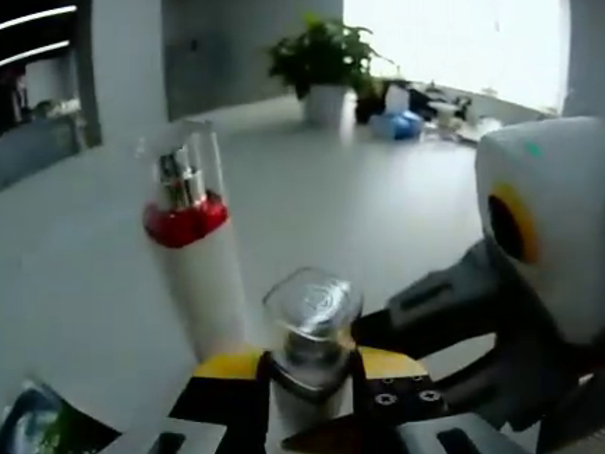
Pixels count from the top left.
camera to the point at (x=110, y=247) distance pls
Answer in inches. Roughly is fine. Format: JSON Answer: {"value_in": 13}
distance from camera to the point at (x=402, y=270) (inches)? Roughly is fine. Format: JSON Answer: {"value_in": 11}
Please tell me the depth of the point at (x=420, y=177) as seen from the camera. Answer in inches. Roughly is fine. Format: JSON Answer: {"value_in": 20}
what's the real distance the point at (x=402, y=270) to the point at (x=365, y=380)
Answer in inches. Roughly is fine. Format: JSON Answer: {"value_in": 9}
